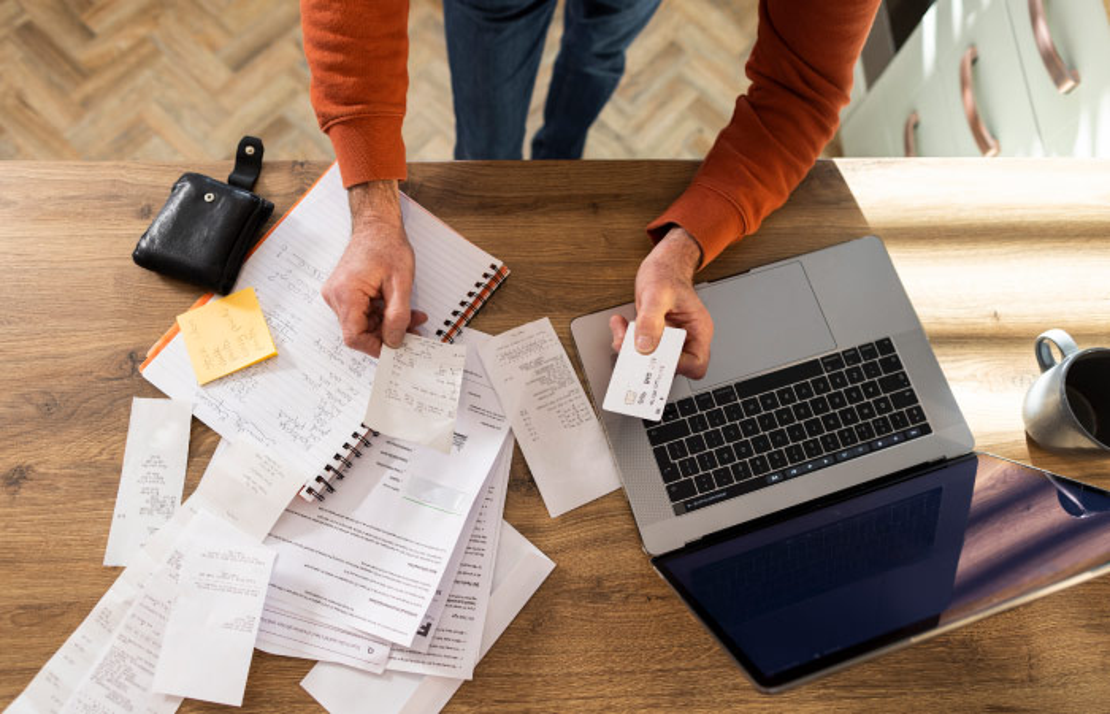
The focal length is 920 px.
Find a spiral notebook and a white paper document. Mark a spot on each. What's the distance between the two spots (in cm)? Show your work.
Spiral notebook: at (311, 337), depth ≈ 92.5 cm
White paper document: at (390, 524), depth ≈ 88.2 cm
Gap in the image plane ≈ 20.0 cm
Depth gap = 92.5 - 88.2 = 4.3 cm
Straight-line distance = √(gap in the image plane² + depth gap²) = √(20.0² + 4.3²) = 20.5 cm
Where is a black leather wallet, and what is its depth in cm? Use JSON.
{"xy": [208, 224], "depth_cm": 92.2}
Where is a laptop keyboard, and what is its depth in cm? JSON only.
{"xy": [784, 424], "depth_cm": 91.1}
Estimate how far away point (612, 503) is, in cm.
90.1
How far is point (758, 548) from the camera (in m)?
0.848
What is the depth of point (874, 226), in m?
0.998
